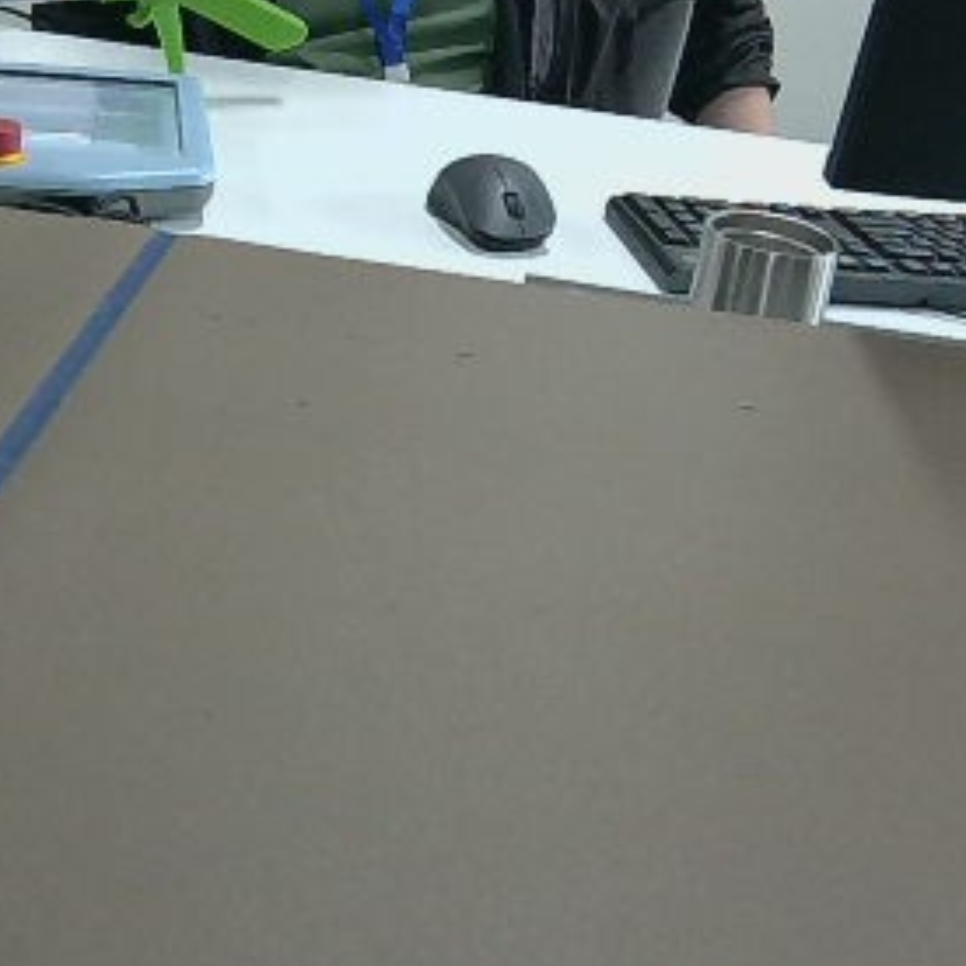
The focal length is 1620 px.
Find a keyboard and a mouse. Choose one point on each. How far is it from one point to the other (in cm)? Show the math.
Keyboard: at (960, 264), depth ≈ 101.4 cm
Mouse: at (495, 197), depth ≈ 99.8 cm
Difference across the image ≈ 29.5 cm
Depth difference = 101.4 - 99.8 = 1.6 cm
Total distance = sqrt(difference across the image^2 + depth difference^2) = sqrt(29.5^2 + 1.6^2) = 29.5 cm
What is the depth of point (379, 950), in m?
0.303
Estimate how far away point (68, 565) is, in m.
0.410
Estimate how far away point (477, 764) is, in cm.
35.9
